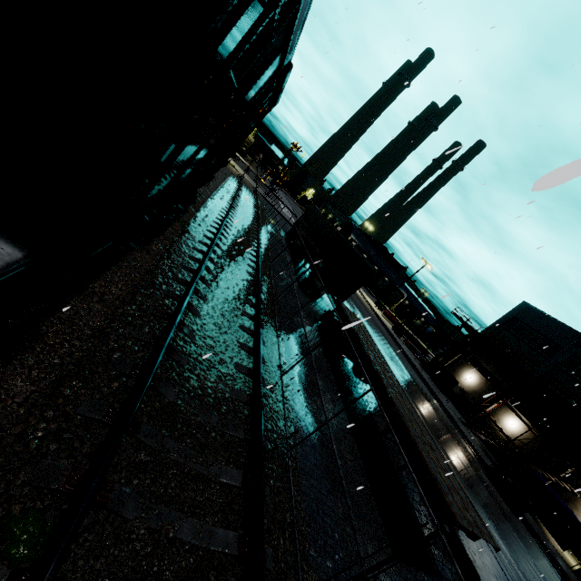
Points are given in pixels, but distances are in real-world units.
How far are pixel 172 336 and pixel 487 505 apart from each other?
17707 millimetres

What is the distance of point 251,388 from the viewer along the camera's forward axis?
19.5 ft

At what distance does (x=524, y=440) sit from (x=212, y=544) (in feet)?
124

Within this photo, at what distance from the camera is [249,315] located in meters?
8.24

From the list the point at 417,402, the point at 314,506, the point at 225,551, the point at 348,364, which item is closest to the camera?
the point at 225,551

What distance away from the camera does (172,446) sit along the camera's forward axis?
379 centimetres

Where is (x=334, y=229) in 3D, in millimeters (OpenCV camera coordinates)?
(3015, -4196, 19891)

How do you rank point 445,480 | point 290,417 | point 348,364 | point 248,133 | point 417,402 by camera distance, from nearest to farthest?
point 290,417 < point 445,480 < point 248,133 < point 348,364 < point 417,402

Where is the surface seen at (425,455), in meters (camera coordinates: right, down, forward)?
(3.48, 4.25, 7.49)

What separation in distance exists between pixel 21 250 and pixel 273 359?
6019mm

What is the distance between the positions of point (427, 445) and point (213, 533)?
7008 millimetres

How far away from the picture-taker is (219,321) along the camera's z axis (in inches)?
270

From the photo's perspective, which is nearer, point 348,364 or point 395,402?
point 395,402

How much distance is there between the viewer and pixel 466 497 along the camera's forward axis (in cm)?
757

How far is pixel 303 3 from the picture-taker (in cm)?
312

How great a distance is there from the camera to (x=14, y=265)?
6.97ft

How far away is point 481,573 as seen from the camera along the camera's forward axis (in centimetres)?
788

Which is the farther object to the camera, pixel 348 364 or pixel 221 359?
pixel 348 364

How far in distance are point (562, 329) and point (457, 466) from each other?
28.7 meters

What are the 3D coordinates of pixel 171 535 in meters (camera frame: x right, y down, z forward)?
(-1.26, 2.58, 3.06)

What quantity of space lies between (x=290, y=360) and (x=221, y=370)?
3260mm

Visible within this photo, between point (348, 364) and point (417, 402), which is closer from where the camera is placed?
point (348, 364)

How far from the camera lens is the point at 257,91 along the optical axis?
543cm
